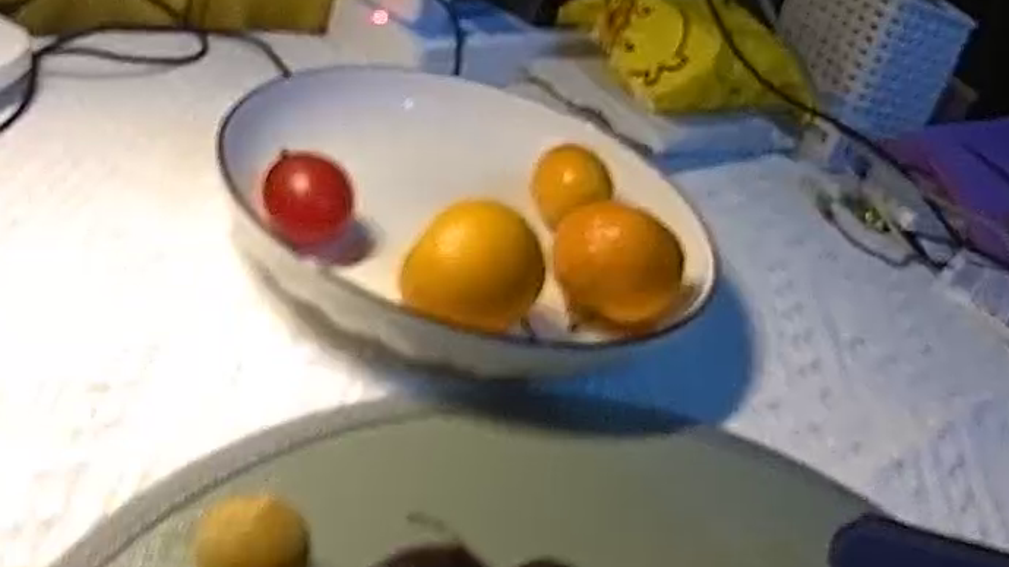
For the small yellow fruit at [473, 271], the stationary target, which direction must the red cherry tomato at [310, 198] be moved horizontally in the image?
Options: left | right
=> right
Is a gripper opening of 5.7 centimetres wide enough to fit around the small yellow fruit at [473, 271]?
Options: No | Yes
=> Yes
